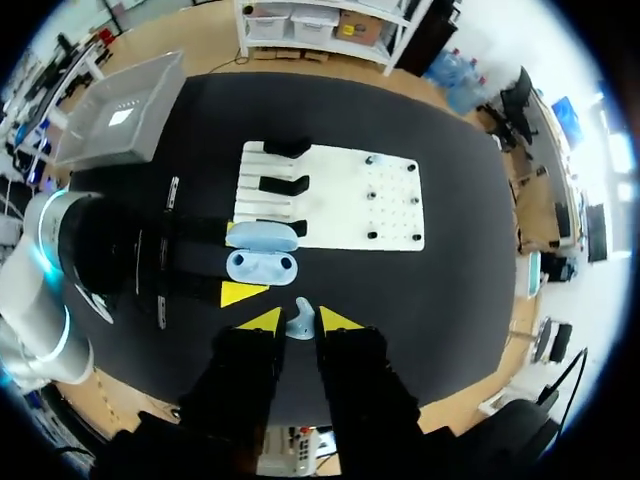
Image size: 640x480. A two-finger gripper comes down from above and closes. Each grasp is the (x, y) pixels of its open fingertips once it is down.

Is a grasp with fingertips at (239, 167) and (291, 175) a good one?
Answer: No

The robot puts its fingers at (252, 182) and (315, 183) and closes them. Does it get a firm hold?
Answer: Yes

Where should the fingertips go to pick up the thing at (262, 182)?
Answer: [[282, 202], [284, 175]]

